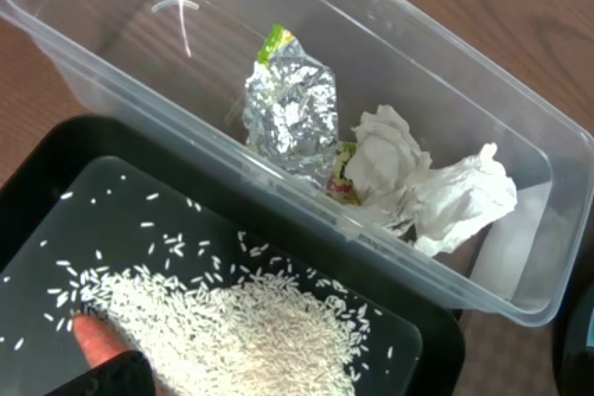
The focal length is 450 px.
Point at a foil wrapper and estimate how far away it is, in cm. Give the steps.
Position in the image: (291, 82)
Endpoints: (245, 106), (335, 106)
Size in the image = 335 - 245 = 90 px
Real size ≈ 5.8 cm
Depth = focal length * real size / size in the image = 450 * 5.8 / 90 = 29.0 cm
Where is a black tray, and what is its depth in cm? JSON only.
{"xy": [96, 157], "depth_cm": 27.1}
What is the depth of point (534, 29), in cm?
42.7
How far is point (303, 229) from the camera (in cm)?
28.6
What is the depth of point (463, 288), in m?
0.233
